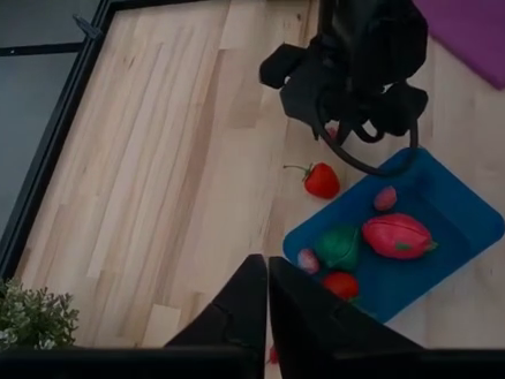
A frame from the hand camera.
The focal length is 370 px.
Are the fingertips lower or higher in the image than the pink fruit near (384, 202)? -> In the image, the fingertips appear lower than the pink fruit near (384, 202).
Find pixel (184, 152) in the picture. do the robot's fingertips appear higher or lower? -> In the picture, the robot's fingertips appear lower than pixel (184, 152).
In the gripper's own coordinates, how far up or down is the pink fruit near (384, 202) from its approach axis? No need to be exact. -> Shift 3in down.
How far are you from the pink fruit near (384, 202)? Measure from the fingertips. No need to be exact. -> Close to 14in.
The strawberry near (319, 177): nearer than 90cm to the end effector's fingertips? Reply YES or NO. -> YES.
